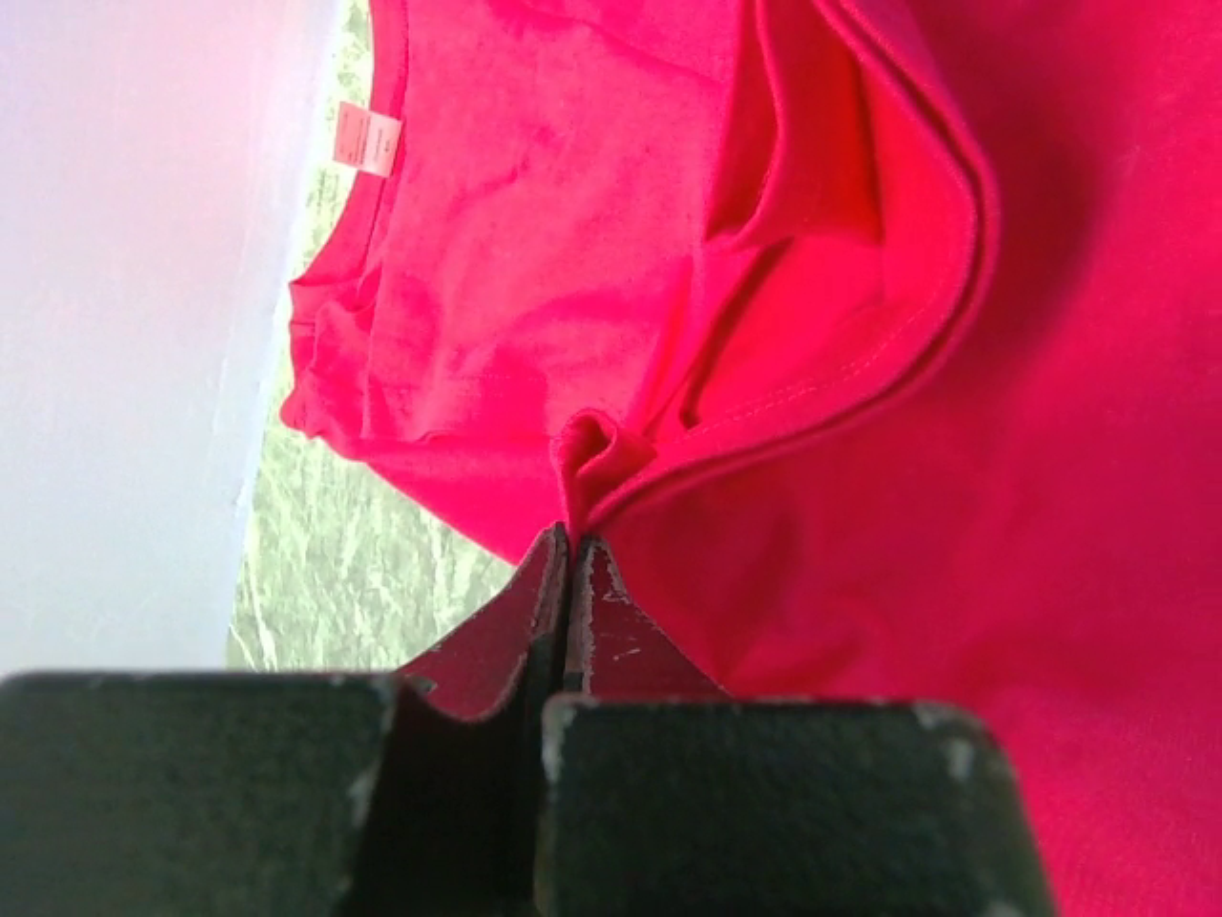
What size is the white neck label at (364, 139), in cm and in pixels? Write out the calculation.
True size: about 2.6 cm
Edge pixels: (357, 171), (372, 111)
Size in the image = sqrt((372 - 357)^2 + (171 - 111)^2) = 62 px
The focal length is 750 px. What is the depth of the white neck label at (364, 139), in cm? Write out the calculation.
Distance from the camera = focal length * true size / size in the image = 750 * 2.6 / 62 = 31.5 cm
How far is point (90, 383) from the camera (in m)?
0.366
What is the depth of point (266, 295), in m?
0.407
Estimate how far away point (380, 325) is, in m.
0.325
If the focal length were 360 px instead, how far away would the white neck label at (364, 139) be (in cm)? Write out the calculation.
Distance from the camera = focal length * true size / size in the image = 360 * 2.6 / 62 = 15.1 cm
